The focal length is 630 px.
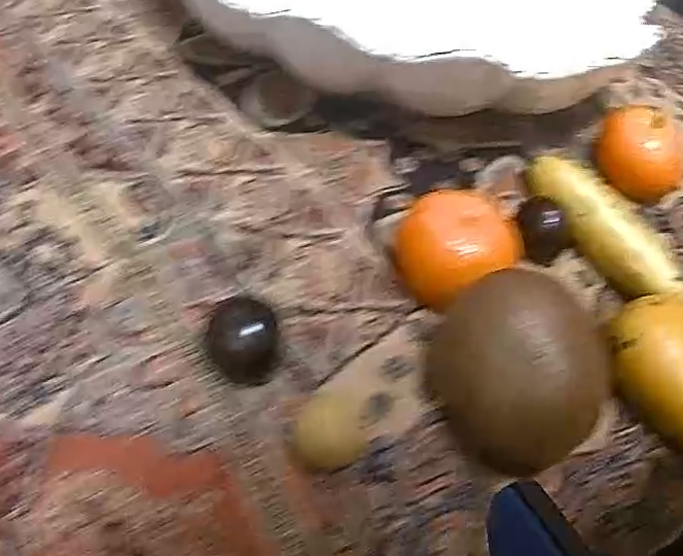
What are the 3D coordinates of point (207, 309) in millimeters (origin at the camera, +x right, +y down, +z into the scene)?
(-48, 11, 223)

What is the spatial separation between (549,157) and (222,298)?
0.159 meters

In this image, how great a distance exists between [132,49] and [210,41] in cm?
4.2

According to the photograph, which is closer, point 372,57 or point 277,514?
point 277,514

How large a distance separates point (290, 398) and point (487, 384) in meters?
0.066

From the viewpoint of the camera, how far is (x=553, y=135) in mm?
313

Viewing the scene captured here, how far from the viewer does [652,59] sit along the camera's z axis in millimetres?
380

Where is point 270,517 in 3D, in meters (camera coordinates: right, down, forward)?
(-0.020, 0.073, 0.184)

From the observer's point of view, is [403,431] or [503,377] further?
[403,431]

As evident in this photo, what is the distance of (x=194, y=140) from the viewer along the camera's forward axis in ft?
0.896

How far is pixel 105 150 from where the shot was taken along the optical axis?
0.856 feet

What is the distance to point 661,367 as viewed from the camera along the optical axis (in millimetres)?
209

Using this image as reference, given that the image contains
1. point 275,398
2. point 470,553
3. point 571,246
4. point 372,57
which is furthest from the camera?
point 571,246

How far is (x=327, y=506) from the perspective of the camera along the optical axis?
7.47 inches

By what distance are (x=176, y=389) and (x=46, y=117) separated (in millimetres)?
155

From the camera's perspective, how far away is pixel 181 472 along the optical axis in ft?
0.614

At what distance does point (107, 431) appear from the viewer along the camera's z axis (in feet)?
0.622

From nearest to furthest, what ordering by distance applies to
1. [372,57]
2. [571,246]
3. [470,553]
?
[470,553], [372,57], [571,246]

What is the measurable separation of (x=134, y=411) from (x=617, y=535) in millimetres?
174

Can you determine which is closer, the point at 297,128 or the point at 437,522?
the point at 437,522

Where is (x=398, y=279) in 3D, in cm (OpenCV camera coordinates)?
(2.2, 0.1, 24.6)

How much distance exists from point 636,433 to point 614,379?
2.3cm

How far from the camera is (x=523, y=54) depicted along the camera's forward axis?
1.125 feet
